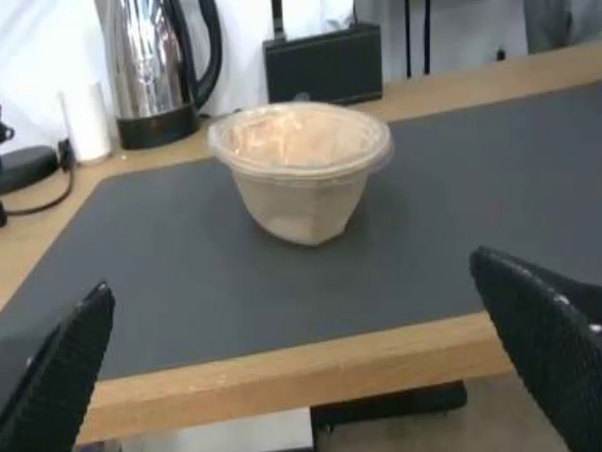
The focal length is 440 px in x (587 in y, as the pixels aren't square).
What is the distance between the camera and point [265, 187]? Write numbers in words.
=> Thirty-four centimetres.
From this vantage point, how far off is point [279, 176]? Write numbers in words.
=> Thirty-two centimetres.
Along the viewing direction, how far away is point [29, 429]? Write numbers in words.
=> Seven centimetres.
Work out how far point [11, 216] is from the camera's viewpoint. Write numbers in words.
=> Fifty-four centimetres.
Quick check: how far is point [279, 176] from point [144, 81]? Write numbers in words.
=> Forty-eight centimetres.
